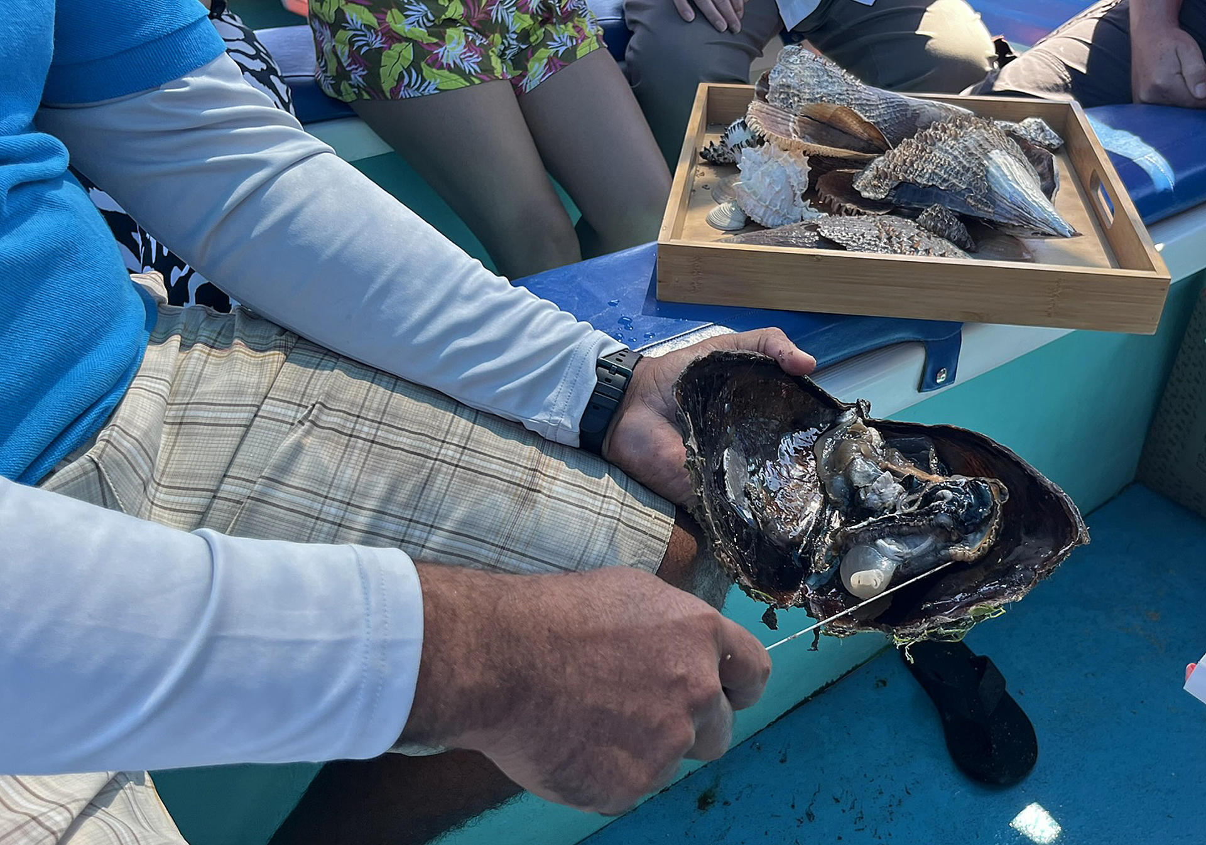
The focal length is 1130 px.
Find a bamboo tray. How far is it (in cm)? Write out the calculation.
Pixel: (918, 282)
Edge pixels: (661, 231), (1161, 260)
Size in pixels = √((1161 − 661)² + (260 − 231)²) = 501 px
Real size ≈ 40.2 cm
Depth = focal length × real size ÷ size in pixels = 1130 × 40.2 ÷ 501 = 90.7 cm
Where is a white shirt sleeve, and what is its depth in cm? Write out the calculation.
Pixel: (328, 248)
Edge pixels: (44, 108), (584, 403)
Size in pixels = √((584 − 44)² + (403 − 108)²) = 615 px
Real size ≈ 40.9 cm
Depth = focal length × real size ÷ size in pixels = 1130 × 40.9 ÷ 615 = 75.1 cm
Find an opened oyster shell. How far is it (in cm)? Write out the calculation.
Pixel: (860, 504)
Edge pixels: (679, 421), (1048, 573)
Size in pixels = √((1048 − 679)² + (573 − 421)²) = 399 px
Real size ≈ 24.6 cm
Depth = focal length × real size ÷ size in pixels = 1130 × 24.6 ÷ 399 = 69.7 cm
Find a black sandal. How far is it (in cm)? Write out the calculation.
Pixel: (976, 712)
Edge pixels: (928, 641), (1021, 779)
Size in pixels = √((1021 − 928)² + (779 − 641)²) = 166 px
Real size ≈ 14.8 cm
Depth = focal length × real size ÷ size in pixels = 1130 × 14.8 ÷ 166 = 100.7 cm
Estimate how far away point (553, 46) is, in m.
1.16
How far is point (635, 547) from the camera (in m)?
0.72
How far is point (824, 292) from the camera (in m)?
0.91
